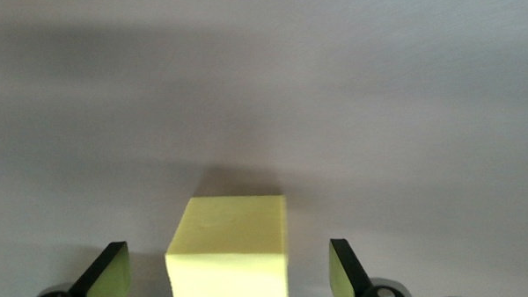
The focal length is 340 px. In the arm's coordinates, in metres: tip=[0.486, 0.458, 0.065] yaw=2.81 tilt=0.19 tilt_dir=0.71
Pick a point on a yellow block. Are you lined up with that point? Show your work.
Yellow block: pixel (233, 261)
Spot straight below the gripper: (229, 246)
Offset right in the picture ≈ 0.002 m
Offset up in the picture ≈ -0.003 m
Picture right, in the arm's axes = (cos(yaw), sin(yaw)) = (cos(2.81), sin(2.81)) = (-0.946, 0.326)
Picture up, in the arm's axes = (-sin(yaw), cos(yaw)) = (-0.326, -0.946)
Move = offset right * picture right + offset up * picture up = 0.002 * (-0.946, 0.326) + (-0.003) * (-0.326, -0.946) = (-0.001, 0.003) m
Goal = tip + move = (0.486, 0.458) + (-0.001, 0.003) = (0.485, 0.461) m
Length of the move = sqrt((-0.001)^2 + 0.003^2) = 0.003 m
Lined up (within 0.02 m)? 0.003 < 0.02, so yes
